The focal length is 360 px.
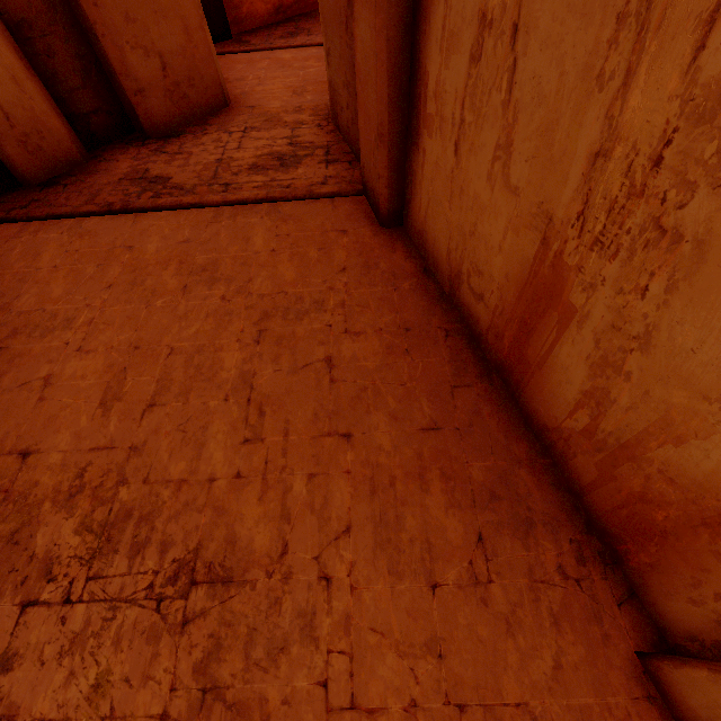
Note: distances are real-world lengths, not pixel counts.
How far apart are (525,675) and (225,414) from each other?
9.61ft

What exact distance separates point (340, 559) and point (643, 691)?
196cm

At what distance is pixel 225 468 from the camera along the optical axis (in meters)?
3.08

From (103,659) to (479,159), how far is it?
4.40 m

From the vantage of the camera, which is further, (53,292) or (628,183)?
(53,292)

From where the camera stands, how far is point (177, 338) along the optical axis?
394 centimetres

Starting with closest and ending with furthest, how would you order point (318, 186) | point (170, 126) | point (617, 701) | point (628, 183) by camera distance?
point (628, 183) < point (617, 701) < point (318, 186) < point (170, 126)

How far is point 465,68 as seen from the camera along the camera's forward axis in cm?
261

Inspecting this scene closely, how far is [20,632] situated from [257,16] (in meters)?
14.3

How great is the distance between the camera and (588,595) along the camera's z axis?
7.95ft

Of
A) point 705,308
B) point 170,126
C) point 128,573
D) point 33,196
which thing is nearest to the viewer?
point 705,308

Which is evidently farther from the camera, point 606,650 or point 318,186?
point 318,186

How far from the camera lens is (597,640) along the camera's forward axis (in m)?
2.29

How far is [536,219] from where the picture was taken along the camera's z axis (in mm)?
2340

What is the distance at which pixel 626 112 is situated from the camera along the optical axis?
160 cm

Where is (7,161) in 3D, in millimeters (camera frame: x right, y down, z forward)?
(-5618, -3163, 5734)

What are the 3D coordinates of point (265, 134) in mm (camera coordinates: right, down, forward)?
(-1746, -4144, 6613)

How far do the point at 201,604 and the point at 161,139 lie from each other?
770 centimetres

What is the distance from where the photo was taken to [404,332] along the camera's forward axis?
379 cm

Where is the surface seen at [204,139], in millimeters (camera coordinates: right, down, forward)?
(-2884, -4092, 6664)

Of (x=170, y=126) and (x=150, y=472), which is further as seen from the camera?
(x=170, y=126)

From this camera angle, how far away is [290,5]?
35.5ft

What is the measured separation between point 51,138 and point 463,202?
695 centimetres
